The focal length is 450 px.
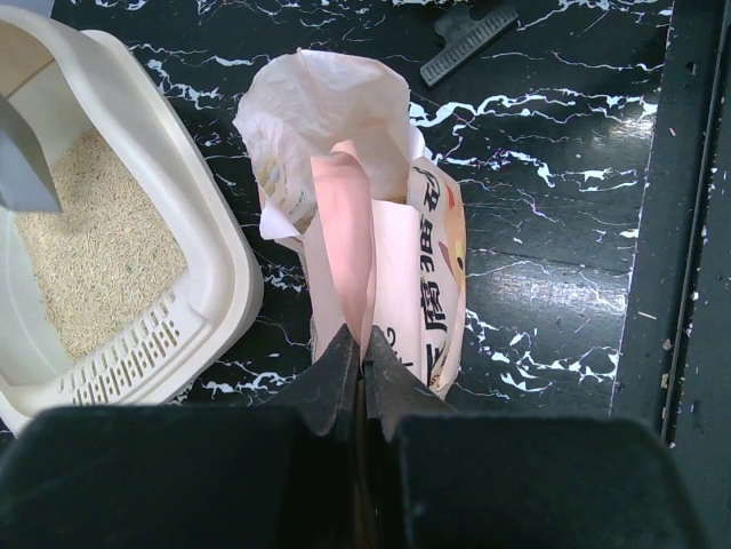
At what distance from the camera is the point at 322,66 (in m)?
0.19

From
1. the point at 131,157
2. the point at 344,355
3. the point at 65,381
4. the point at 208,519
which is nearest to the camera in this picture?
the point at 208,519

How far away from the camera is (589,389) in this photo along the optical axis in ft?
1.14

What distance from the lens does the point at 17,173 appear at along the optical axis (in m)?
0.36

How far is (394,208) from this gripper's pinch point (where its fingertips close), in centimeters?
5.3

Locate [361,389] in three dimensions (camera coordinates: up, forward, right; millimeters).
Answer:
(-23, 94, -1)

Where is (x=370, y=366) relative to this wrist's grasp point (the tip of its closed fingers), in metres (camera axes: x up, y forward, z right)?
(-0.001, -0.045, 0.003)

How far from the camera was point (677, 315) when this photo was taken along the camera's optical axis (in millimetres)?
345

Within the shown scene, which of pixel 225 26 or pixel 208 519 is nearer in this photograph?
pixel 208 519

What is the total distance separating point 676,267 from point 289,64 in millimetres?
331

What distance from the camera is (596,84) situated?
37.6cm

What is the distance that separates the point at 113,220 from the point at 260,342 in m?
0.22

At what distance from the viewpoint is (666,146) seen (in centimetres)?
36.1

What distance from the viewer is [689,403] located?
32.9 centimetres

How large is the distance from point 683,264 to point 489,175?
0.553 ft

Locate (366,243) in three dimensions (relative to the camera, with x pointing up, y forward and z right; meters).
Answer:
(0.010, 0.126, 0.000)

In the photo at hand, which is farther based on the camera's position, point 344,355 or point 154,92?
point 154,92

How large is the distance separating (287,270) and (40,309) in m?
0.29

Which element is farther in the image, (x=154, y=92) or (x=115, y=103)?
(x=154, y=92)

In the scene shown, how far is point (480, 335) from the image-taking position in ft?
1.23

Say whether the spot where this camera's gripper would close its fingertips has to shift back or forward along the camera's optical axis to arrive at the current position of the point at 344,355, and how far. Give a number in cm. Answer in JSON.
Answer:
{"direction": "back", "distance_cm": 3.7}

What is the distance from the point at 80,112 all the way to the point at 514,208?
480 mm

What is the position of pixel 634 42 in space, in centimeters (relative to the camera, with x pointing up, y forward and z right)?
(19.9, 37.2, 22.6)

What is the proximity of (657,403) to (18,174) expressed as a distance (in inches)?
21.42

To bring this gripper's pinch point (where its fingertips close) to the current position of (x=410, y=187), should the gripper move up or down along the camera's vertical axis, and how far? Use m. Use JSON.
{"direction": "up", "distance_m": 0.059}

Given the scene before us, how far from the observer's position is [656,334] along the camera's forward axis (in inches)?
13.71

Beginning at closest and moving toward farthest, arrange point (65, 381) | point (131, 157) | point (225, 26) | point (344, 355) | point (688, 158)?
point (344, 355) < point (131, 157) < point (688, 158) < point (65, 381) < point (225, 26)
